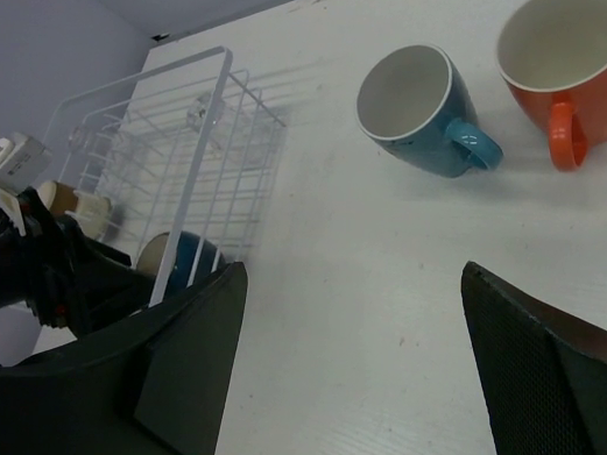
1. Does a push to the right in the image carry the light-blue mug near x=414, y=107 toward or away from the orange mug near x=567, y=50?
Toward.
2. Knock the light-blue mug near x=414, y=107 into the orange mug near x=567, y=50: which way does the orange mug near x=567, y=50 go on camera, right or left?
Right.
